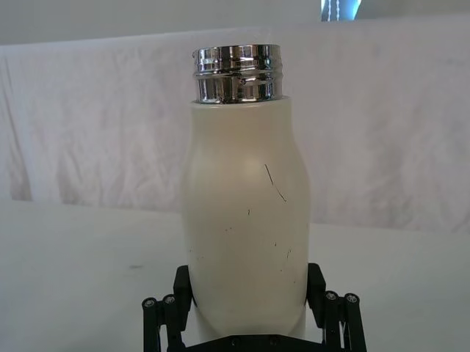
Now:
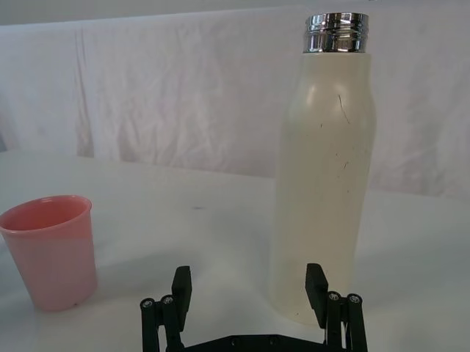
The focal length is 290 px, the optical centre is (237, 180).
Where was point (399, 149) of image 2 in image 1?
[363, 177]
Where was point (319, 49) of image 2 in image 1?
[216, 100]
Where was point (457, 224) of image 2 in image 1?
[430, 266]
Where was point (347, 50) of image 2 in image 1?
[255, 99]
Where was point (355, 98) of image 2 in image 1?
[276, 171]
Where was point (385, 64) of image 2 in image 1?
[340, 89]
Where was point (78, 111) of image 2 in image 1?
[8, 147]
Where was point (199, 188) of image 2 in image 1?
[142, 235]
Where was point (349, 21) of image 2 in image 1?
[251, 58]
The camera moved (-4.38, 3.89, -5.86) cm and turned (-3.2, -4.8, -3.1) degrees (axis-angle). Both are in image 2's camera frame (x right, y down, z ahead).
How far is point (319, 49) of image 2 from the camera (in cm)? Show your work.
Match in image 1: (216, 100)
Lens distortion: small
Corrected for the turn = (216, 100) rotated by (3.2, 4.8, 3.1) degrees = (245, 82)
Parallax in x = 245 - 319 = -74 px
Pixels from centre = 245 - 237 = 8 px
Depth = (focal length × move right - pixels from centre × move ahead) / parallax = (290 × (-4.38) - 8 × (-5.86)) / (-74) = (-1270.2 - (-46.88)) / (-74) = -1223.32 / (-74) = 16.5 cm
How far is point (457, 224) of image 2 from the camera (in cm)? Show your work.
Match in image 1: (430, 266)
Lens distortion: small
Corrected for the turn = (430, 266) rotated by (3.2, 4.8, 3.1) degrees = (459, 265)
Parallax in y = 265 - 224 = 41 px
Pixels from centre = 265 - 180 = 85 px
Depth = (focal length × move down - pixels from centre × move ahead) / parallax = (290 × 3.89 - 85 × (-5.86)) / 41 = (1128.1 - (-498.1)) / 41 = 1626.2 / 41 = 39.7 cm
